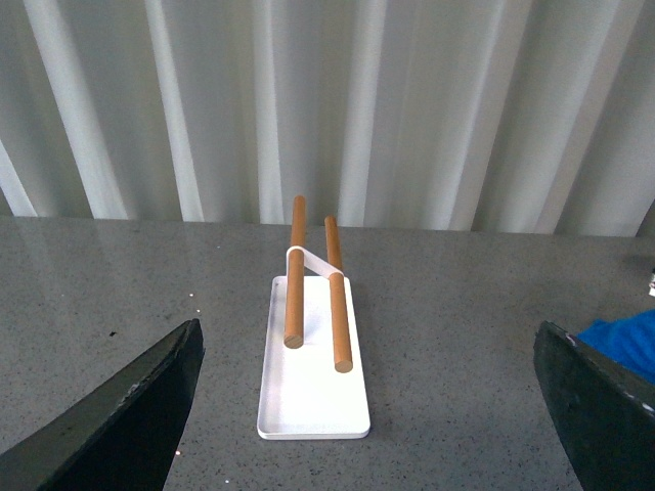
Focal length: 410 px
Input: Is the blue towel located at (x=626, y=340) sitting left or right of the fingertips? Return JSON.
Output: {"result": "right"}
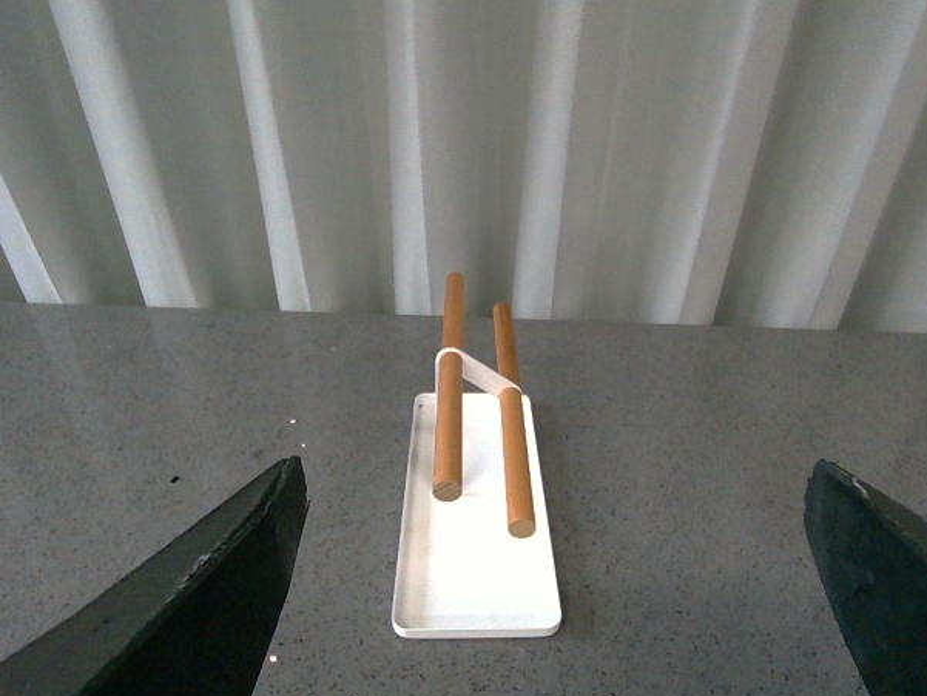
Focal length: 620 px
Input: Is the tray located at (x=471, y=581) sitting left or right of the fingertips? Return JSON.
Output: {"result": "left"}
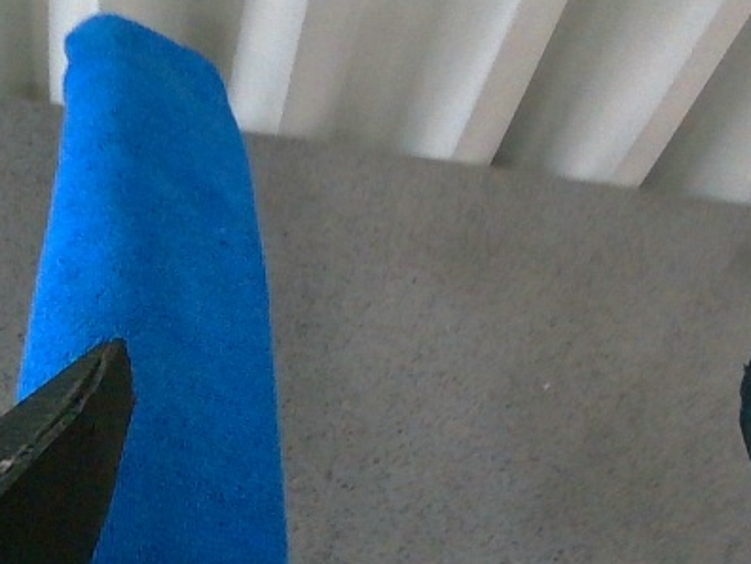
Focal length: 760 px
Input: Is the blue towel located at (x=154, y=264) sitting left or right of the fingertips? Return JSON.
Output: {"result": "left"}
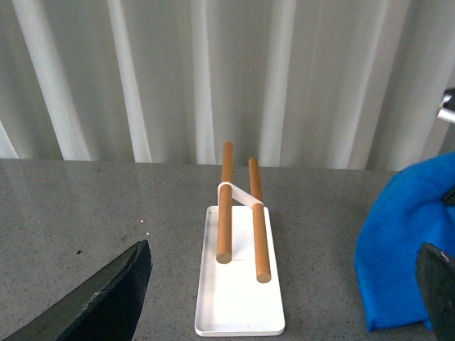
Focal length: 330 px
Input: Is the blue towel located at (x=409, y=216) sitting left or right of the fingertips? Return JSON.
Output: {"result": "right"}
